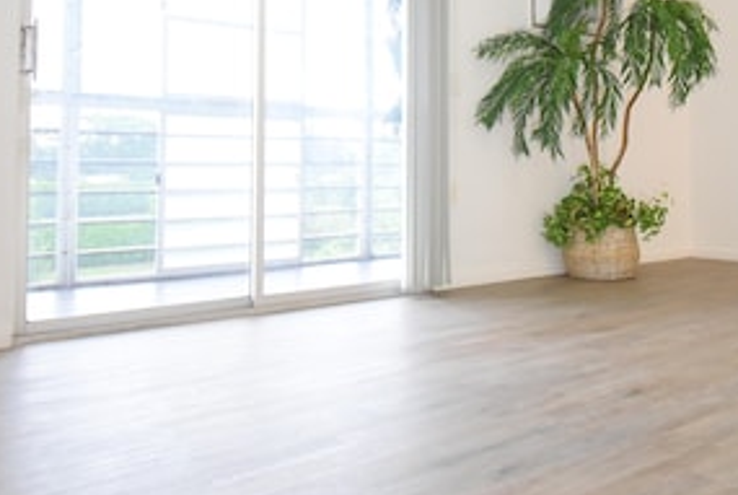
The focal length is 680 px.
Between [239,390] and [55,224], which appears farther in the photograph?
[55,224]

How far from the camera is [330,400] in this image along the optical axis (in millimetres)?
2307

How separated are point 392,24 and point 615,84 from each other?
5.18ft

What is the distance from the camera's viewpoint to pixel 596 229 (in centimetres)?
430

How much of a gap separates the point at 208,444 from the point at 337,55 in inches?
143

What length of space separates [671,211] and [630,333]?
279 cm

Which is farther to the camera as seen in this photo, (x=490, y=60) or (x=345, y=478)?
(x=490, y=60)

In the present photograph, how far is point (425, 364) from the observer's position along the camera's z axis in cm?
264

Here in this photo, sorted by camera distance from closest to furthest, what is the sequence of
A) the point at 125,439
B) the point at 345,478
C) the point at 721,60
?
the point at 345,478, the point at 125,439, the point at 721,60

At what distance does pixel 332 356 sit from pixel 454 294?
1399 millimetres

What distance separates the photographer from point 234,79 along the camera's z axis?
5.28 m

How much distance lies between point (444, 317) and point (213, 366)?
3.68ft

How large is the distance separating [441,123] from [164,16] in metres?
2.22

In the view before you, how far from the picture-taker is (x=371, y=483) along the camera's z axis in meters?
1.68

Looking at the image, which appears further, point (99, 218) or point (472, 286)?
point (99, 218)

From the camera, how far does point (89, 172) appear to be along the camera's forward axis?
16.7 ft

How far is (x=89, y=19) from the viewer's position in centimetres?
488

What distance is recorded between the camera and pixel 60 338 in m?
3.40

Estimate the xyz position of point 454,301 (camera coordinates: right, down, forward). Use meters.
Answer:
(0.50, 0.29, 3.85)

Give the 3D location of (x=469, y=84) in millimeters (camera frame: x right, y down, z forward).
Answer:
(658, -1053, 4252)

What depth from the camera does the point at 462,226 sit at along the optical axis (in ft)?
14.2

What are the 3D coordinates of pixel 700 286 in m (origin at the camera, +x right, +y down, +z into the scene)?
(2.05, 0.26, 3.90)

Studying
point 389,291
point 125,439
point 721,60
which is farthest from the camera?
point 721,60
